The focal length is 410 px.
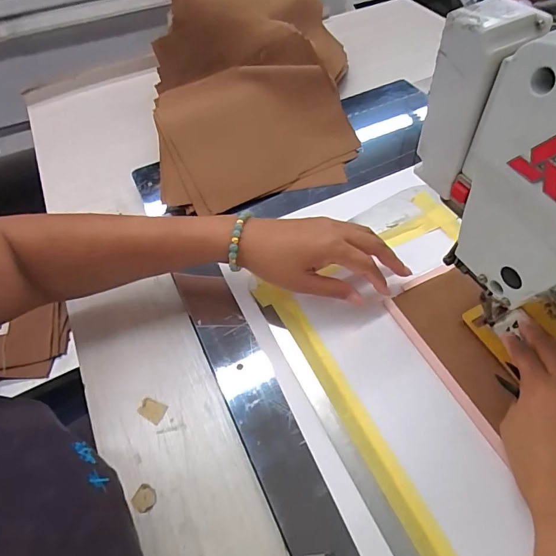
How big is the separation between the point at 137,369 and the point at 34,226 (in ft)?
0.529

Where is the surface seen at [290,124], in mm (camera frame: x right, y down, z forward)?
(18, -204, 524)

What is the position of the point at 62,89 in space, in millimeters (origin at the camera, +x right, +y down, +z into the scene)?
(-377, -335, 720)

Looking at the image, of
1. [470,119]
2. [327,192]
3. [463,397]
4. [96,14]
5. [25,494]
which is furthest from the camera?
[96,14]

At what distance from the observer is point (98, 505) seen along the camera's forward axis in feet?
0.853

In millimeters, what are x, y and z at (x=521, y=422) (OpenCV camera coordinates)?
(177, 103, 291)

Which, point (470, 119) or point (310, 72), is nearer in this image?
point (470, 119)

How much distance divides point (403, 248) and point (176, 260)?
0.793ft

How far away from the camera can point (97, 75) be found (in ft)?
2.360

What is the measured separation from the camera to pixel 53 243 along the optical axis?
37.2 cm

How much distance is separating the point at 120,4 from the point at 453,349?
1.078 meters

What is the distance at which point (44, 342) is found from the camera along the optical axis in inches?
28.47

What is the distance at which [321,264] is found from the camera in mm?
363

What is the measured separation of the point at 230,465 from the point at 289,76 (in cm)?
46.9

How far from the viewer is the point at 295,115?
0.530m

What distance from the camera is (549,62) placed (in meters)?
0.192

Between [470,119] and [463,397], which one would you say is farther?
[463,397]

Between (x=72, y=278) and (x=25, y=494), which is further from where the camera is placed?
(x=72, y=278)

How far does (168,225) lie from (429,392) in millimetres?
273

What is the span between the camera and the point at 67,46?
3.202 ft

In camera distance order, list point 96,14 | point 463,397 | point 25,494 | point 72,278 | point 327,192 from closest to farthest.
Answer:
point 25,494 < point 463,397 < point 72,278 < point 327,192 < point 96,14

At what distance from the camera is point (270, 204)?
0.488 metres

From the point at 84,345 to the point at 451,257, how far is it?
368mm
